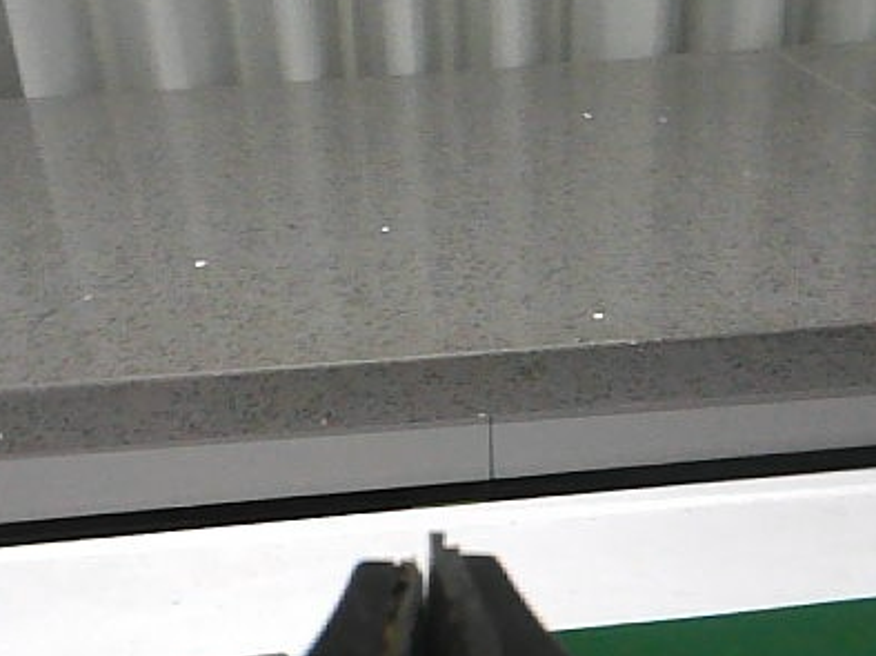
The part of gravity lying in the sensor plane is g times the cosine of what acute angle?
26 degrees.
